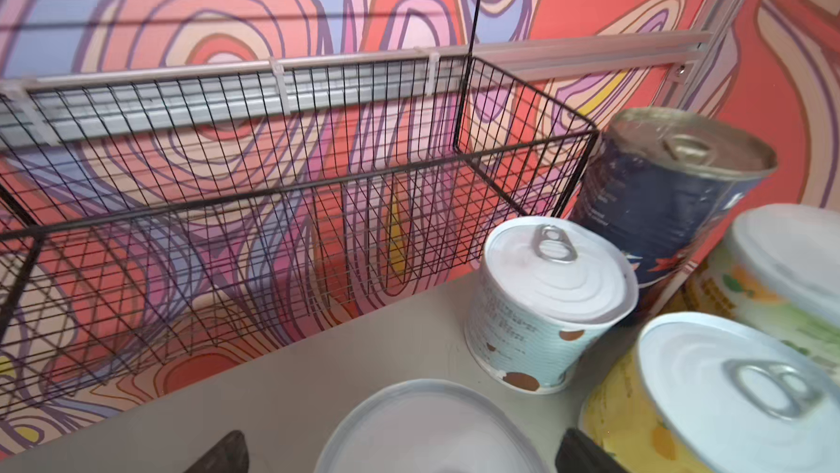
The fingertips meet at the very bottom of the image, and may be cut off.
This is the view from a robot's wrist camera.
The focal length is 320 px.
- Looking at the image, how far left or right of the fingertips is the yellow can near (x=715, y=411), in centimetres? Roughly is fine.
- 11 centimetres to the right
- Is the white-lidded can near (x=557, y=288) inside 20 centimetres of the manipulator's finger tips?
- yes
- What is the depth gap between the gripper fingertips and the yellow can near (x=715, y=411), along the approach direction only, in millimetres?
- 18 millimetres
